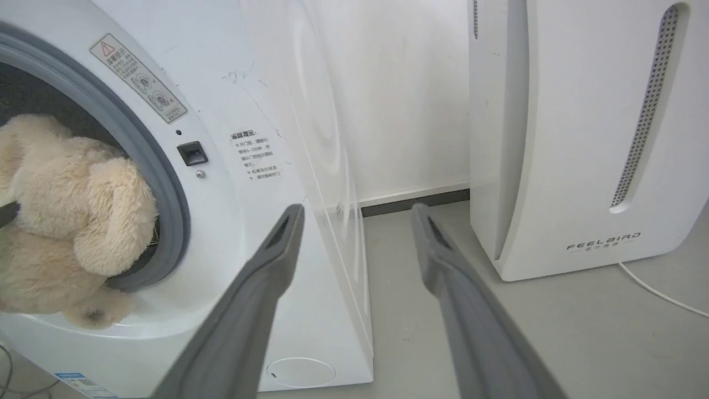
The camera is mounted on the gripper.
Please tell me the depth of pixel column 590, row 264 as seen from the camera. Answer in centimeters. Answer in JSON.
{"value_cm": 56.0}
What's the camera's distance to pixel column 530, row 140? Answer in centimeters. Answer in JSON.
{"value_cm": 41.0}
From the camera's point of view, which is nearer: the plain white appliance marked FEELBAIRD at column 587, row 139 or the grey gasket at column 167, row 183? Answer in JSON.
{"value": "grey gasket"}
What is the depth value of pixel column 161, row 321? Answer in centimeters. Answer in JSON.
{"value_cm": 40.2}
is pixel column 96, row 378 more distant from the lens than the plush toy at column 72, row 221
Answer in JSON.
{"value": true}
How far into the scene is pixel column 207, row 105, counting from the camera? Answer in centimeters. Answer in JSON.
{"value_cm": 21.8}
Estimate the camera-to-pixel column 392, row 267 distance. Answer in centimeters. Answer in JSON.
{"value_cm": 72.3}
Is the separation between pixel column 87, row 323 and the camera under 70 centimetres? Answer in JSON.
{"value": true}
